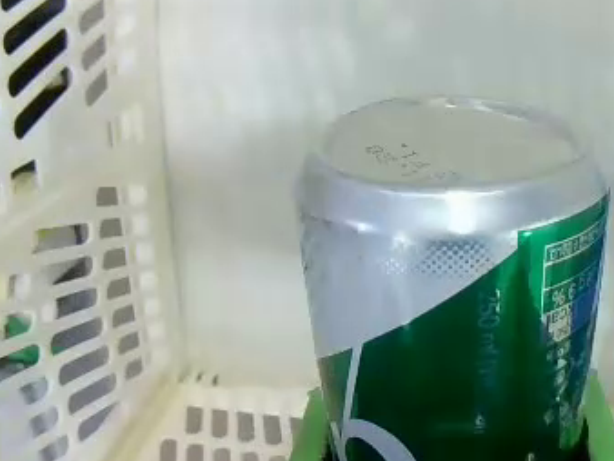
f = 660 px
Tell me the distance from the camera to the cream Shopping basket seen at x=35, y=124. Measure in cm.

It's roughly 18.1 centimetres from the lens.

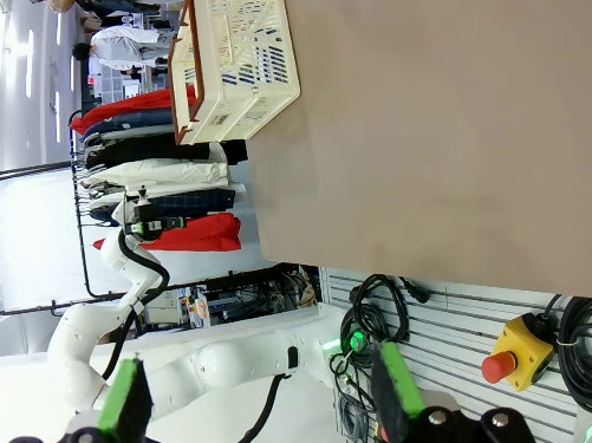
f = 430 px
Tell me the distance from the camera to the red button seen at x=501, y=365. Measure in cm.

It's roughly 48.8 centimetres from the lens.

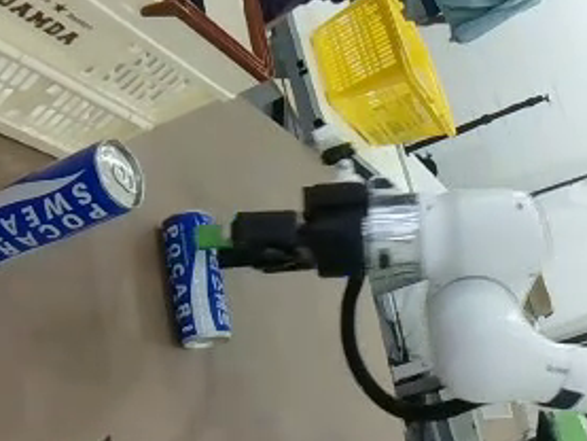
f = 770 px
Tell me the distance from the camera to the point at x=227, y=272. Measure in cm.

It's roughly 90.4 centimetres from the lens.

